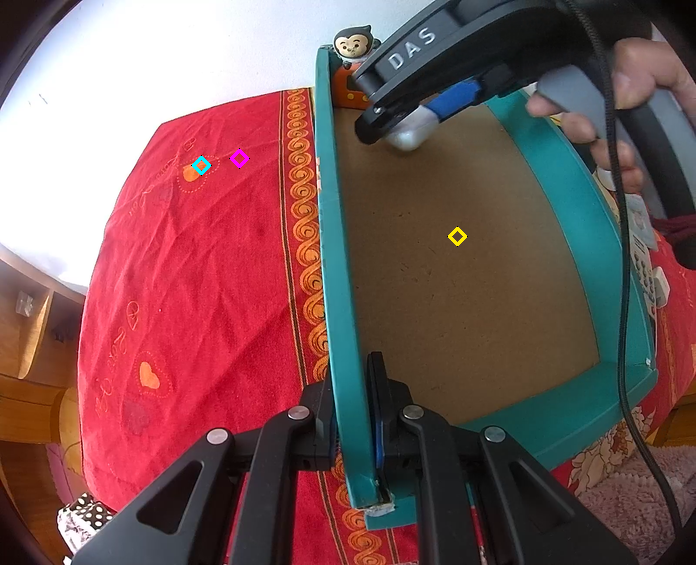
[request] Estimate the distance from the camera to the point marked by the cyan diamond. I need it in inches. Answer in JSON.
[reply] {"value_in": 7.8}
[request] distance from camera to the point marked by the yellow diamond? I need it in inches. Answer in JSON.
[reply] {"value_in": 7.3}
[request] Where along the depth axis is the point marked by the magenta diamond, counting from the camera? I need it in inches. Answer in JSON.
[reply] {"value_in": 7.9}
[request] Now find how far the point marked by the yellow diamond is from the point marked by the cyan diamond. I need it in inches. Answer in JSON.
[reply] {"value_in": 9.1}
